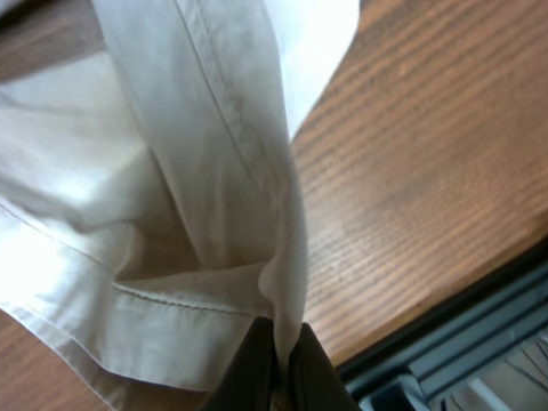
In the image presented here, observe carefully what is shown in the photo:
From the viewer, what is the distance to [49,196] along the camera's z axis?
0.628 feet

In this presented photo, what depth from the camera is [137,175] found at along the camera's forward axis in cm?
19.9

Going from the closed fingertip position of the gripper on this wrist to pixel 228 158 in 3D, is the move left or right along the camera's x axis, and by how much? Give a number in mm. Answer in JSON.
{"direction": "left", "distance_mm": 27}

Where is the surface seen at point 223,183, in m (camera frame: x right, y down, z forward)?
(-0.028, -0.012, 0.206)

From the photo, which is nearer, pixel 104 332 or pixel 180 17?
pixel 180 17

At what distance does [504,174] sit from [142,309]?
24.4cm

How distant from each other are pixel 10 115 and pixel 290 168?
13.9 cm

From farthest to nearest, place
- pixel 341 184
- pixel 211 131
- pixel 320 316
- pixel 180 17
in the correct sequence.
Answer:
pixel 320 316 → pixel 341 184 → pixel 211 131 → pixel 180 17

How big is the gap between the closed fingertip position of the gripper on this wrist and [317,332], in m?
0.16

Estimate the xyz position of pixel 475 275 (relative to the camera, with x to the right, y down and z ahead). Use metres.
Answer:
(0.146, 0.051, 0.262)

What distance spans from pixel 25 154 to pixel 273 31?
0.14 meters

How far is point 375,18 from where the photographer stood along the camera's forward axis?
0.20m

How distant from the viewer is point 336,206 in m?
0.22

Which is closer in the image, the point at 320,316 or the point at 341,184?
the point at 341,184

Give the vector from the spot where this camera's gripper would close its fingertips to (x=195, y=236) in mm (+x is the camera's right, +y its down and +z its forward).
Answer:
(-47, -16, 117)

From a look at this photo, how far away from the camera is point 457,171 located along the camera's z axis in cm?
23.5

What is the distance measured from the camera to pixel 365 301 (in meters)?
0.25

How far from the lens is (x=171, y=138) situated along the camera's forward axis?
0.638 feet

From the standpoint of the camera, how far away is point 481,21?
0.21m

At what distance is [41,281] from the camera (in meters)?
0.20

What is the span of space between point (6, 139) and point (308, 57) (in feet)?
0.51

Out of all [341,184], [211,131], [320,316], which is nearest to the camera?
[211,131]

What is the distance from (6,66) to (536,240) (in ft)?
1.12

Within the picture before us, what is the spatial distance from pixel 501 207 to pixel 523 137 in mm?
48

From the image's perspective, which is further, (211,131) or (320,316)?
(320,316)

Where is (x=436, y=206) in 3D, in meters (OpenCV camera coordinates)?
(0.106, 0.000, 0.239)

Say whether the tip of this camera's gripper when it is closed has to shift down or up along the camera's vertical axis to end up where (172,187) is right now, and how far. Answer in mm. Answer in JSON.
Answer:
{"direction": "up", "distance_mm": 44}
